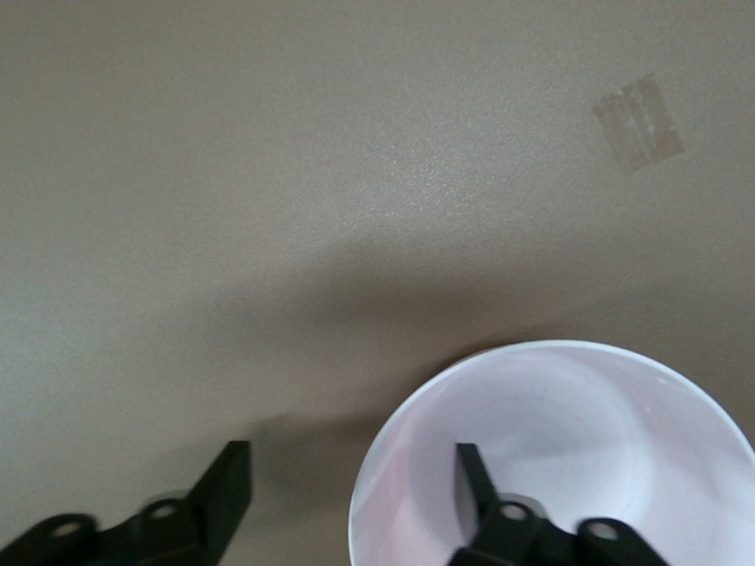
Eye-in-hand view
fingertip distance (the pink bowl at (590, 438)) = 3.4 inches
